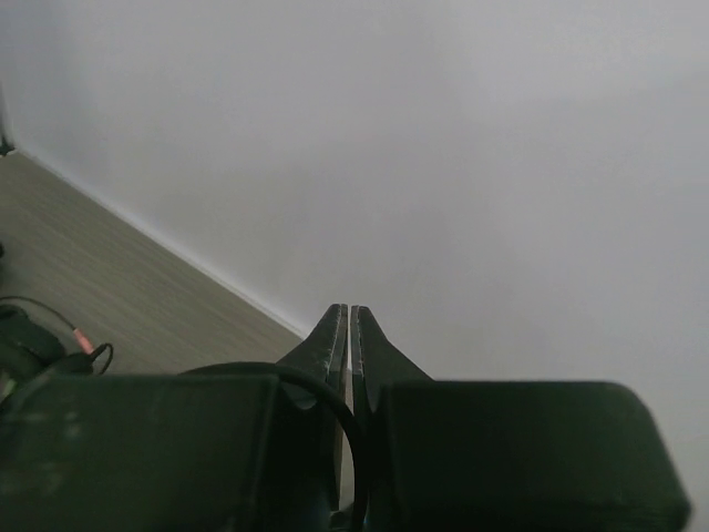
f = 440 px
1. Given the spot at pixel (294, 304) and the spot at pixel (648, 154), return the one closer to the camera.
Options: the spot at pixel (648, 154) | the spot at pixel (294, 304)
the spot at pixel (648, 154)
2. I want to know how far the spot at pixel (666, 371) is from the camera.
Options: 85 cm | 23 cm | 44 cm
44 cm
3. In this picture, how far from the camera is the spot at pixel (480, 276)?
Options: 47 cm | 99 cm | 68 cm
47 cm
4. At what distance from the camera does the spot at pixel (191, 284) appear?
Options: 33 cm | 18 cm | 63 cm | 9 cm
63 cm
5. Estimate depth: the spot at pixel (497, 60).
Options: 36 cm | 9 cm | 70 cm | 18 cm
36 cm
6. Estimate the camera's range to the spot at pixel (511, 198).
Options: 41 cm | 11 cm | 21 cm | 82 cm
41 cm
7. how far is the spot at pixel (191, 284) from the spot at pixel (511, 198) in real life
Options: 67 cm | 99 cm | 31 cm | 45 cm
45 cm
